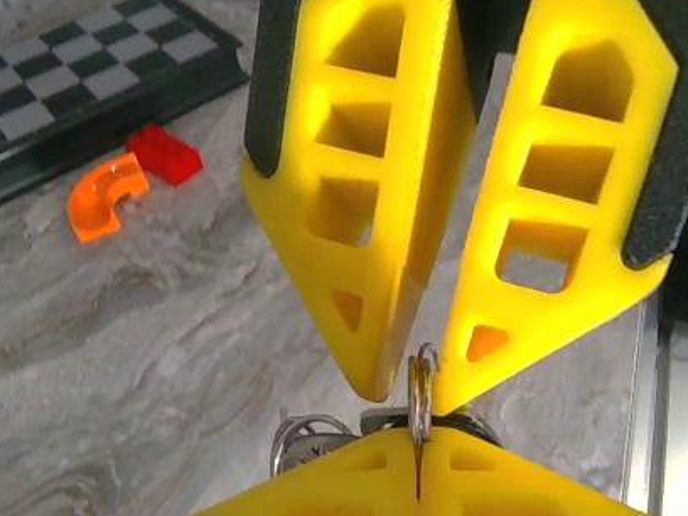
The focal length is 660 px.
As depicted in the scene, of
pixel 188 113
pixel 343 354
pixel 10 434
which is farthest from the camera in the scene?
pixel 188 113

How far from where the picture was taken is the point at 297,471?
8.0cm

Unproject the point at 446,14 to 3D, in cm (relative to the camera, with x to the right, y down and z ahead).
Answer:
(1.4, -3.3, 8.6)

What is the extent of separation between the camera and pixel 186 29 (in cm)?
65.5

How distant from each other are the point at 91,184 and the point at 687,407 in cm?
46.4

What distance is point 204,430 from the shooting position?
0.411 m

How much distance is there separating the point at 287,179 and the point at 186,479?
33.7cm

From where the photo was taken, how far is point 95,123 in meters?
0.583

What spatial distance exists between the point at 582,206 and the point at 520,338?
0.019m

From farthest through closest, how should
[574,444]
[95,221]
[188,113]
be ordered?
1. [188,113]
2. [95,221]
3. [574,444]

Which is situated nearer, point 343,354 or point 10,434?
point 343,354

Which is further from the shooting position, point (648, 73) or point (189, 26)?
point (189, 26)

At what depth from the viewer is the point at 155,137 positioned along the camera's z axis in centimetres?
57.4

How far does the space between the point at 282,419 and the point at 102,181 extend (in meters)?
0.266

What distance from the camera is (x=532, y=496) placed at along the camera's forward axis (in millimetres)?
71

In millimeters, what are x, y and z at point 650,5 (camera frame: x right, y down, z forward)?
(37, -31, 76)

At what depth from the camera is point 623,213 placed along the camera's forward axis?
0.081 metres

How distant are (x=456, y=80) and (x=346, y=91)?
0.88 inches

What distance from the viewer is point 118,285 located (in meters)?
0.497

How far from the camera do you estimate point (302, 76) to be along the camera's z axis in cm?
9.2

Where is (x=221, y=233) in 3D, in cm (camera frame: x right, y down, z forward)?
(-9.3, -1.9, 51.9)

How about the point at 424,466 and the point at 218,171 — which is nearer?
the point at 424,466

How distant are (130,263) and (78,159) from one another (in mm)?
143
